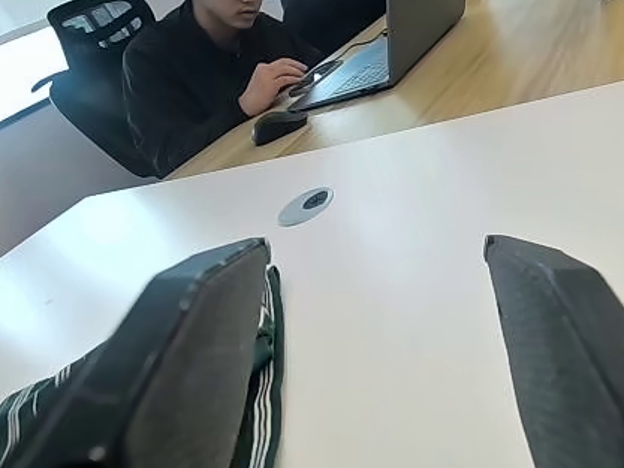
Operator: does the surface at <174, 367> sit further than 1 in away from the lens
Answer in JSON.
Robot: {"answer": true}
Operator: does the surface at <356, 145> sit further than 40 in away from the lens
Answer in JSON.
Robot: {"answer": false}
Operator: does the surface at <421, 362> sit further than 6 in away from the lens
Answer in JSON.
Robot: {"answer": true}
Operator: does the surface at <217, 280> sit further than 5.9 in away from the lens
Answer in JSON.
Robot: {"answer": false}
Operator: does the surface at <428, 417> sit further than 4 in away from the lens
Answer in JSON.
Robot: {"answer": true}
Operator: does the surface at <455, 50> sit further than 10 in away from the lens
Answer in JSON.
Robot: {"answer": true}
